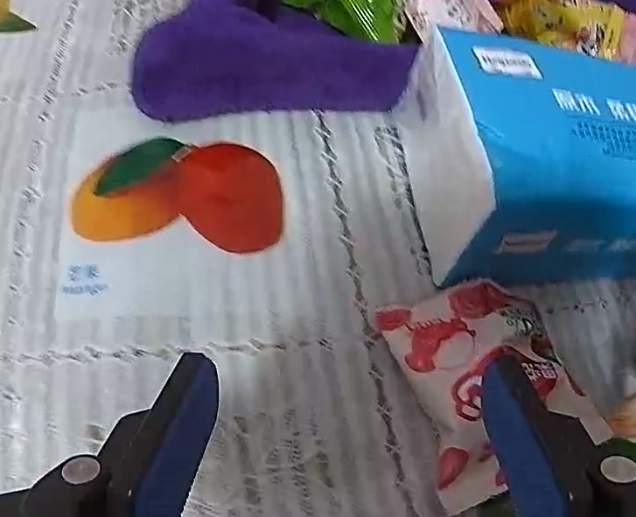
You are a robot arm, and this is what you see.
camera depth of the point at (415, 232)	21.4cm
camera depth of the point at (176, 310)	17.9cm
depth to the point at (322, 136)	22.9cm
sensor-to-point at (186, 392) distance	9.7cm
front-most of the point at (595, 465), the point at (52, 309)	the point at (595, 465)
